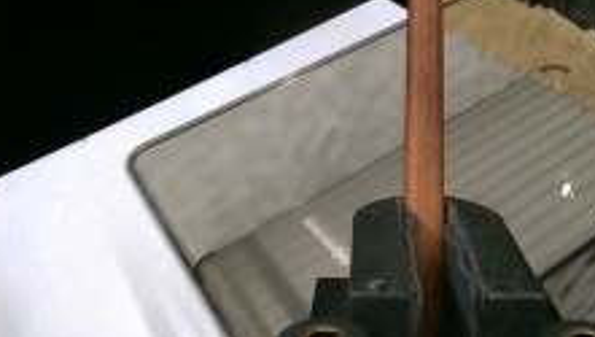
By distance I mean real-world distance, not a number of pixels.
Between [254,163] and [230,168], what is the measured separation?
0.01 meters

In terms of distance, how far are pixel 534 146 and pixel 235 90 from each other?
0.20 meters

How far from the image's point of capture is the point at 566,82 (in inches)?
13.60

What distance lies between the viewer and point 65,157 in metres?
0.40

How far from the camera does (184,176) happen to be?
10.80 inches

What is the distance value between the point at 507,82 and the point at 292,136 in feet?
0.49

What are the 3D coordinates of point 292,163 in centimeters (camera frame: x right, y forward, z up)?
(-0.2, 30.3, 0.3)

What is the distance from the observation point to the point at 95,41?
25.35 inches

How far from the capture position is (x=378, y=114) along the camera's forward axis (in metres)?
0.32

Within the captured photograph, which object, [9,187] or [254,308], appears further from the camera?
[9,187]

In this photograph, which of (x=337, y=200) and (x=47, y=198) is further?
(x=47, y=198)

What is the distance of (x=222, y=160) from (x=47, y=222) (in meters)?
0.14

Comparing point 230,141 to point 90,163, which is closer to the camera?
point 230,141

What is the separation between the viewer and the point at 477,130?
32.9 centimetres

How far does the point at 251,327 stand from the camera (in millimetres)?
268

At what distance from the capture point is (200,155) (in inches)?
10.77

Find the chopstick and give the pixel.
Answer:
[421, 41]

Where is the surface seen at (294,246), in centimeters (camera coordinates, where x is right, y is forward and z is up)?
(-0.1, 29.8, -4.0)
